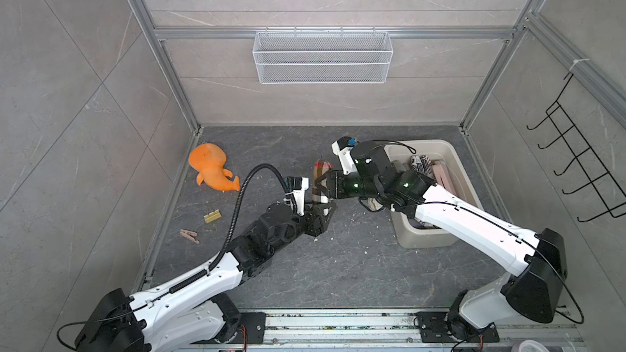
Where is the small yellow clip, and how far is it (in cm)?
(216, 214), 95.3 cm
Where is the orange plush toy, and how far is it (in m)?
(209, 159), 1.016 m
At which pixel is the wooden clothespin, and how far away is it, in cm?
(191, 235), 91.2 cm
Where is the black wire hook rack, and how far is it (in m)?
(600, 179), 0.642 m
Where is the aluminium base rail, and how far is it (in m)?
(297, 338), 0.746 m
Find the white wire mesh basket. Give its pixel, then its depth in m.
(273, 51), 0.938 m
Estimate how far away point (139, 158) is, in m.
0.902
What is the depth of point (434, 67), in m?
1.052
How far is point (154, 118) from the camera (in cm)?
97.8
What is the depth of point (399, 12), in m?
0.905
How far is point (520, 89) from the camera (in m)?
0.965
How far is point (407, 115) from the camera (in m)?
1.251
